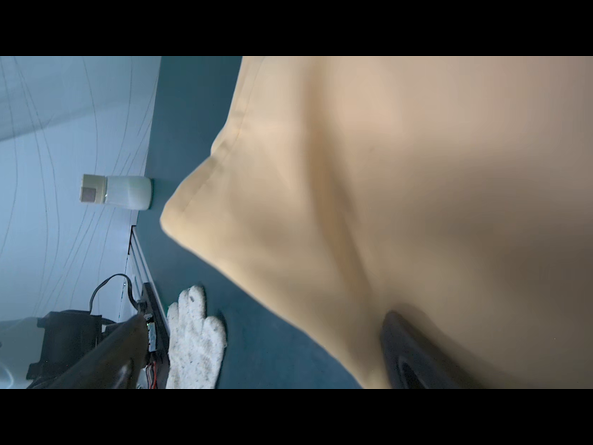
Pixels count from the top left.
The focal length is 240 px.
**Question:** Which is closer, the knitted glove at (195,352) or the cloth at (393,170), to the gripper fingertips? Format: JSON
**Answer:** {"answer": "cloth"}

